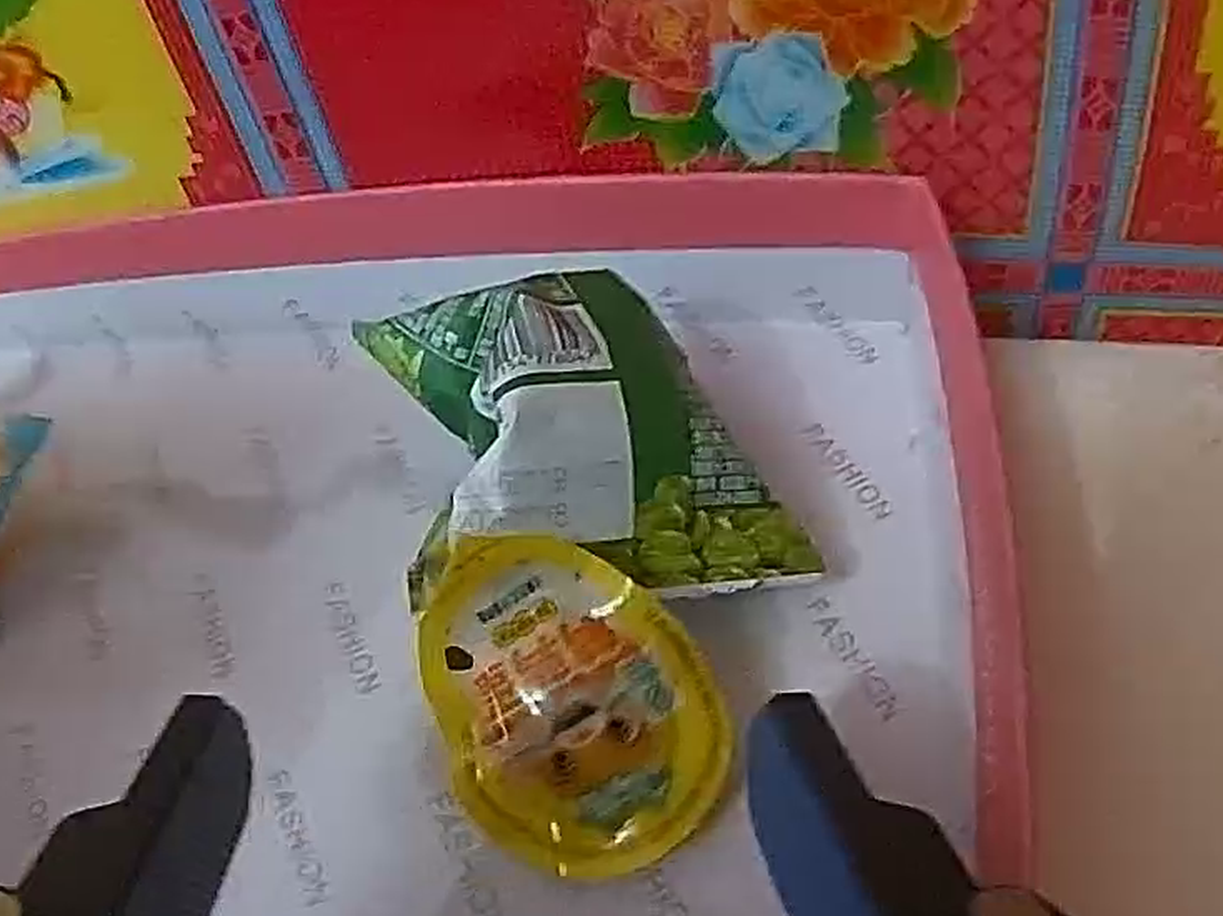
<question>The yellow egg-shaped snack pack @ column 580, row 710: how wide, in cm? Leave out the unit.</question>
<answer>3.6</answer>
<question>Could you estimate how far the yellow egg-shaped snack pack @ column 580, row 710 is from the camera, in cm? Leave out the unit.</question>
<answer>12.7</answer>
